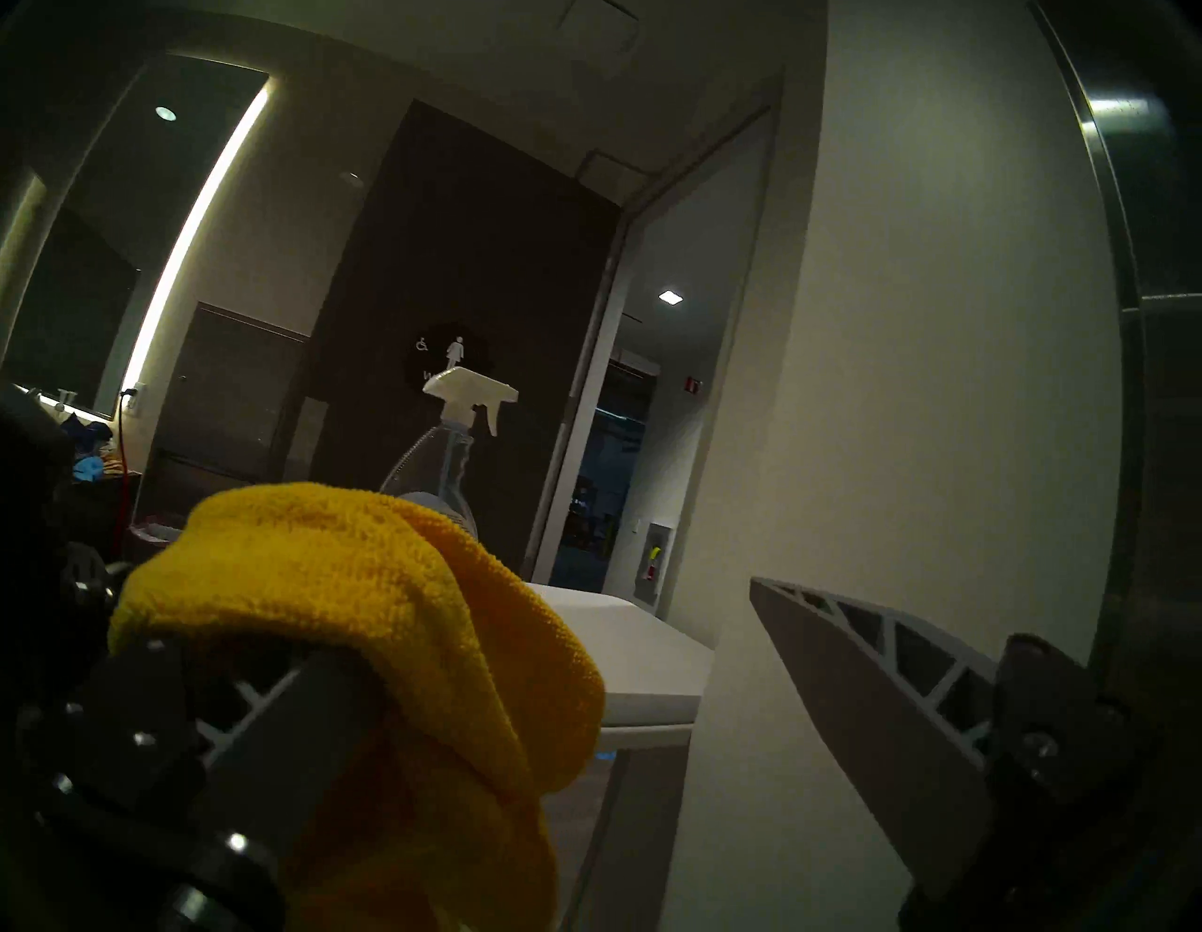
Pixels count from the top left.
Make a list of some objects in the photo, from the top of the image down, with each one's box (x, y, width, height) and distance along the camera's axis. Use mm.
1. dark brown door: [293, 102, 326, 469]; 1551 mm
2. dark brown door: [135, 303, 171, 224]; 1416 mm
3. round restroom sign: [404, 322, 89, 72]; 1527 mm
4. clear spray bottle: [380, 366, 138, 171]; 429 mm

